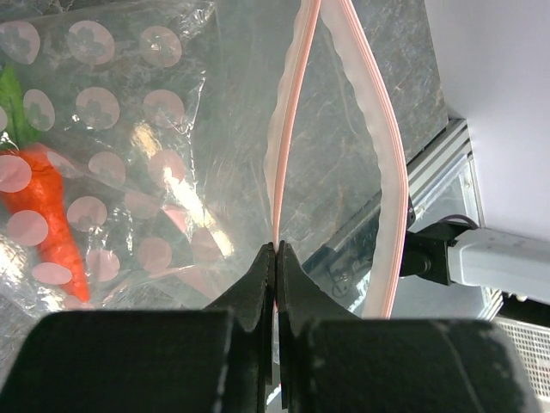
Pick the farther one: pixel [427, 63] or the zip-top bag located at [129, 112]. pixel [427, 63]
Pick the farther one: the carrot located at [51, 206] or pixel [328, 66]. pixel [328, 66]
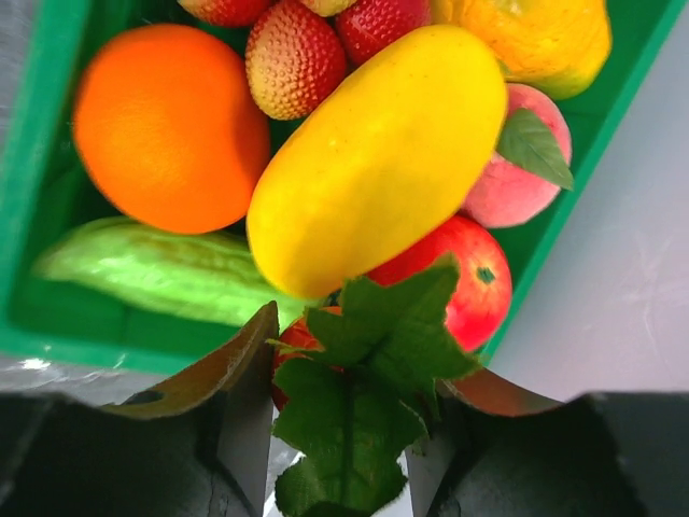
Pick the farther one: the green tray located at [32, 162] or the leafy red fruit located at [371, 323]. the green tray
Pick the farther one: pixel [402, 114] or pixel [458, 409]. pixel [402, 114]
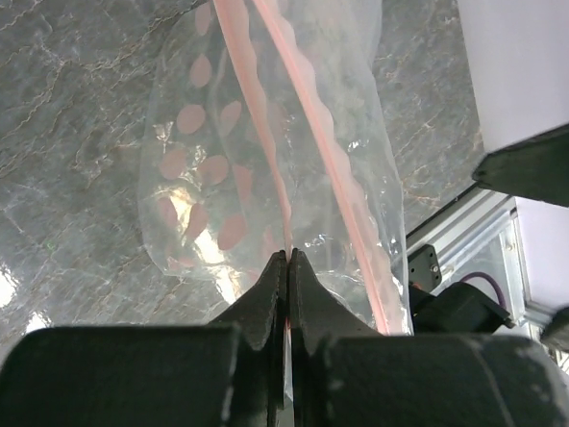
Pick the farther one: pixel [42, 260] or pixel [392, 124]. pixel [392, 124]
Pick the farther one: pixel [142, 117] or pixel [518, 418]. pixel [142, 117]
